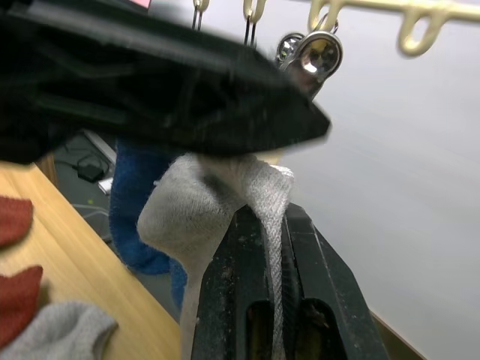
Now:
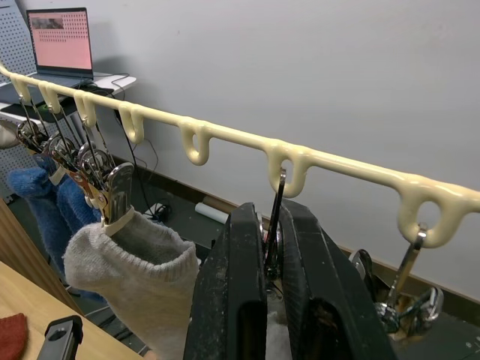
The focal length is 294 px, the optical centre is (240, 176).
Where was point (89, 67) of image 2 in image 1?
[149, 5]
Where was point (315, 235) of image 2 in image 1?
on the gripper
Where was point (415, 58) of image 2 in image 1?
[470, 114]
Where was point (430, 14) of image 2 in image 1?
out of view
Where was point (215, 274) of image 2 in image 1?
on the gripper
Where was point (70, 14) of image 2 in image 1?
out of view
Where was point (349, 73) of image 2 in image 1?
[399, 105]
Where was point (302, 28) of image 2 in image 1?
[372, 46]
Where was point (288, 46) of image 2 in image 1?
[351, 57]
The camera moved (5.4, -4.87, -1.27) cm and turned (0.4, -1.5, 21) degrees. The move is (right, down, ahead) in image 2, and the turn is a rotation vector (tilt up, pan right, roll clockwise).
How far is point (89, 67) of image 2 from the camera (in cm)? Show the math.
In image 1: (149, 5)
Lens distortion: small
Without the rotation = (149, 5) rotated by (-0.4, 1.5, -21) degrees = (104, 51)
Shift in y = 51 − 67 = -16 px
Pixels from centre = 51 − 176 = -125 px
Depth = (focal length × move down − pixels from centre × move ahead) / shift = (294 × (-4.87) − (-125) × (-1.27)) / (-16) = (-1431.78 − 158.75) / (-16) = -1590.53 / (-16) = 99.4 cm
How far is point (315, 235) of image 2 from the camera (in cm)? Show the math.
In image 1: it moves with the camera, so can't triangulate
Depth ≈ 7.5 cm
